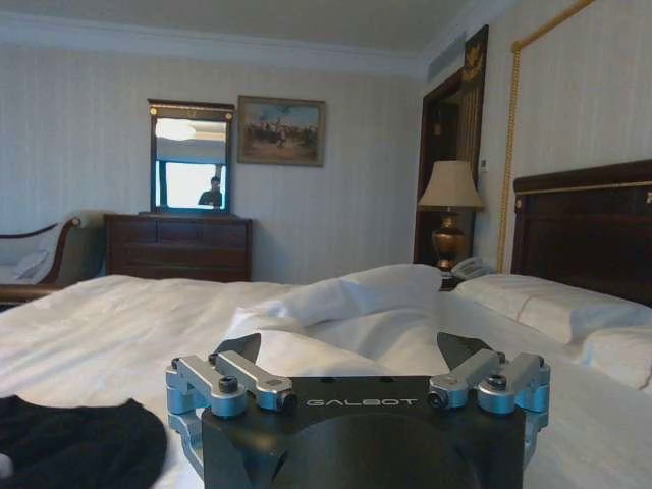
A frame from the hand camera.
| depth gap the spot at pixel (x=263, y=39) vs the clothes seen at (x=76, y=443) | 3.0 m |
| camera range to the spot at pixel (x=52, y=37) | 3.4 m |
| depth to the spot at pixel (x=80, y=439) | 0.5 m |
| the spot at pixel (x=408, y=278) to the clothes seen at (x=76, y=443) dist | 0.8 m |
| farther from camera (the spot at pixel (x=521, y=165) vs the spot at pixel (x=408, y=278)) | The spot at pixel (x=521, y=165) |
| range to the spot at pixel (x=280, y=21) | 3.2 m |
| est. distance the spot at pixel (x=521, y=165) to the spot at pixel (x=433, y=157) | 1.5 m |
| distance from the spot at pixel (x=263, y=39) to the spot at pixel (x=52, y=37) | 1.8 m |
